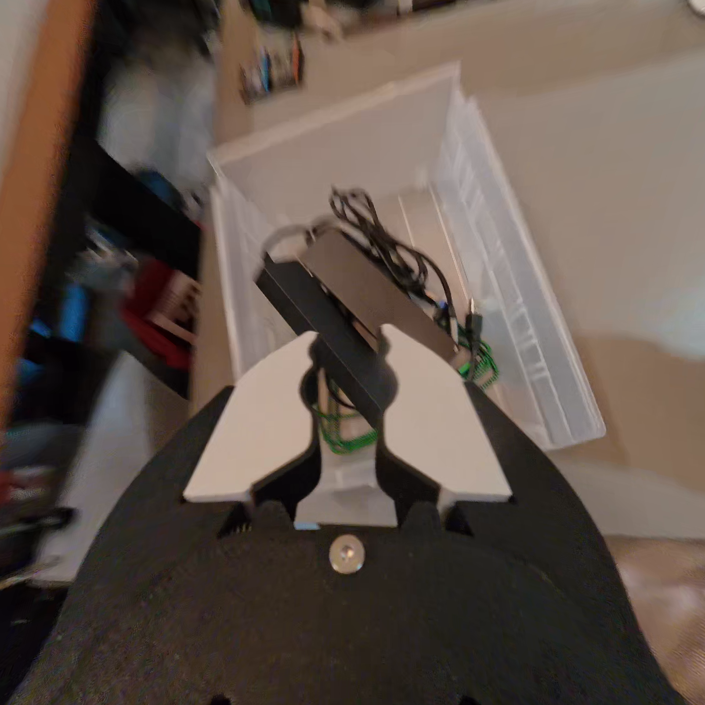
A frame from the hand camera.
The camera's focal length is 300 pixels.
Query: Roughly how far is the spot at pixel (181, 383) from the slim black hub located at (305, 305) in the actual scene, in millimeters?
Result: 974 millimeters
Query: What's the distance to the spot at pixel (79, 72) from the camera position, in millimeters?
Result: 273 millimeters
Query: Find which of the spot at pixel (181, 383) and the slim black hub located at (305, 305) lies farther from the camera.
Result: the spot at pixel (181, 383)
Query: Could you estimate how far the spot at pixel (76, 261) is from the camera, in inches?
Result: 10.8 inches
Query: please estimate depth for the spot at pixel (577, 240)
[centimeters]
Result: 28.3 centimeters
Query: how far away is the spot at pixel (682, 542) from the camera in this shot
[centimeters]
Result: 29.1 centimeters
